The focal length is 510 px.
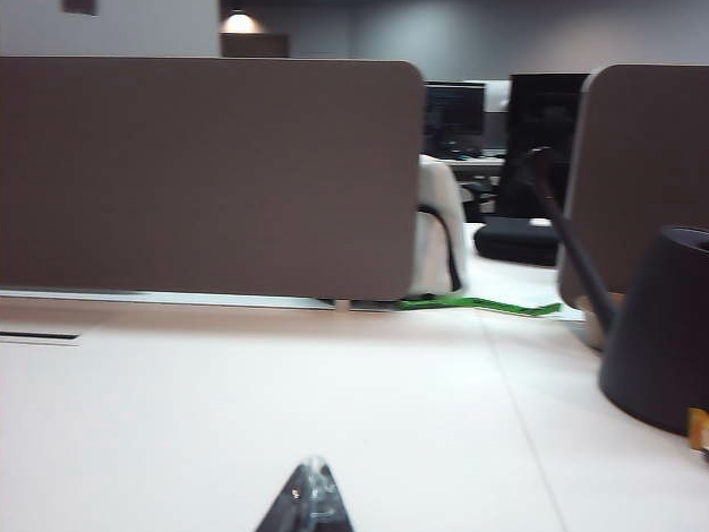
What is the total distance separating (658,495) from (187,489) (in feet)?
1.177

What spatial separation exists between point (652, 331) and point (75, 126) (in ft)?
2.410

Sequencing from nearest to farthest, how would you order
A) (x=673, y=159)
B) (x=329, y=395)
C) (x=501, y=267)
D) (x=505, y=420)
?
(x=505, y=420)
(x=329, y=395)
(x=673, y=159)
(x=501, y=267)

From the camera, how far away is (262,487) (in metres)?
0.395

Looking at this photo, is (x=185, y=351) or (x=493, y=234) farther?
(x=493, y=234)

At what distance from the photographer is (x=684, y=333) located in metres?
0.459

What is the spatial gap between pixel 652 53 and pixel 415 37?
1.982 metres

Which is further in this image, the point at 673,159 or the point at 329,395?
the point at 673,159

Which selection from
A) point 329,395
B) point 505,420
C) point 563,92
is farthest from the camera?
point 563,92

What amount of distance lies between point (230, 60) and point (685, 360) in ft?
1.985

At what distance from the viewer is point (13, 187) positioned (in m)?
0.734

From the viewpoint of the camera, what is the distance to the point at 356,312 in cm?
75.1

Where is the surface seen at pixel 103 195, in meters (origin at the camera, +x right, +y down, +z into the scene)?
(-0.350, -0.099, 0.727)

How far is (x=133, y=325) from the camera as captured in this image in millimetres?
696

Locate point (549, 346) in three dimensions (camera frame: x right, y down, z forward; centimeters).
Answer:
(24.8, 10.3, 65.3)

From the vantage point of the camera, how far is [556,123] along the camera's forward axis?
280.2cm

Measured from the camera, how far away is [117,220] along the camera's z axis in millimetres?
737

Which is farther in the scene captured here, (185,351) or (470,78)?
(470,78)

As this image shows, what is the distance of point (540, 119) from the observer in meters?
2.839

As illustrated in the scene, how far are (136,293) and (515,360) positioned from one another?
0.576 meters

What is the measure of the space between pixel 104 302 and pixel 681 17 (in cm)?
493.1

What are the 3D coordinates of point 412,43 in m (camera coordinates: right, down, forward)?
(0.529, -2.016, 4.674)

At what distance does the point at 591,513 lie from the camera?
0.372 m
